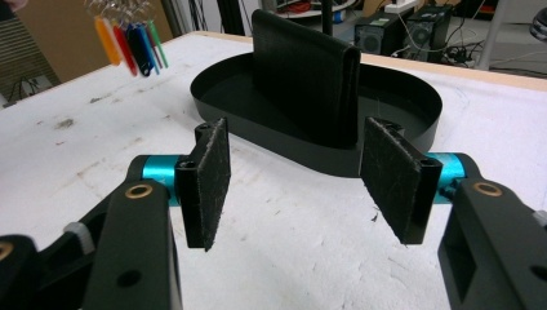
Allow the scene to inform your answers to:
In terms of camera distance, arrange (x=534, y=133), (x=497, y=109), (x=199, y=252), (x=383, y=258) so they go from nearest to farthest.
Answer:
(x=383, y=258) → (x=199, y=252) → (x=534, y=133) → (x=497, y=109)

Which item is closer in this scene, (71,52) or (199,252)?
(199,252)

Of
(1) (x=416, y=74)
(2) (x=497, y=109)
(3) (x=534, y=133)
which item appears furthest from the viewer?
(1) (x=416, y=74)

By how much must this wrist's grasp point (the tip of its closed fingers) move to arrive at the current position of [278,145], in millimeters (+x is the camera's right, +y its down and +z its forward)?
(-4, -15, 150)

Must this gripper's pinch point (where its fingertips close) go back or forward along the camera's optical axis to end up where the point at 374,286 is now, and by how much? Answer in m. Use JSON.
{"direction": "forward", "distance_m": 0.052}

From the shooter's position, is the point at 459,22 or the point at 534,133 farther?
the point at 459,22

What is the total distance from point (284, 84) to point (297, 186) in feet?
0.41

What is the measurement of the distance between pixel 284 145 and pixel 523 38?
7.826 feet

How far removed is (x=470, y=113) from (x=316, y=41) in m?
0.17

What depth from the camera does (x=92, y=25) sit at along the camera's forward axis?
5.277 ft

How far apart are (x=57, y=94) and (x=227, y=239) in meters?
0.47

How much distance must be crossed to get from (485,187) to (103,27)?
30.6cm

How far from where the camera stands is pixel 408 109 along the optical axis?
11.68 inches

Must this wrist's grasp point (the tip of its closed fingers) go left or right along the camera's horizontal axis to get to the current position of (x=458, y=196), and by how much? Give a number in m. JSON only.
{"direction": "right", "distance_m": 0.038}

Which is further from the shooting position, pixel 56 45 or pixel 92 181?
pixel 56 45

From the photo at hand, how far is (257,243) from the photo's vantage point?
0.20 metres

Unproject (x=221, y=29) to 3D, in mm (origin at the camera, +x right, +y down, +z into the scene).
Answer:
(-258, -623, 1388)

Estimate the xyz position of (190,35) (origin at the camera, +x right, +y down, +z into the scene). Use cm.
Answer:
(-19.7, -28.2, 66.3)

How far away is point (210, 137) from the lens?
0.09 meters

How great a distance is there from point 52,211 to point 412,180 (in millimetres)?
304

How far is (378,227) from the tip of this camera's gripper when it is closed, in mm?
113

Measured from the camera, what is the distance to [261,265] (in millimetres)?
185

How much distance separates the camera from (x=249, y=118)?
33.0 cm

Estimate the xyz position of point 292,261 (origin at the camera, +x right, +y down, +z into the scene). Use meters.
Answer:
(0.012, 0.070, 0.184)

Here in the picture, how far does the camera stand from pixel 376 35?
144.8 centimetres

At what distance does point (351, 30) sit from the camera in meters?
2.45

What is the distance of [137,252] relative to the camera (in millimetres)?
53
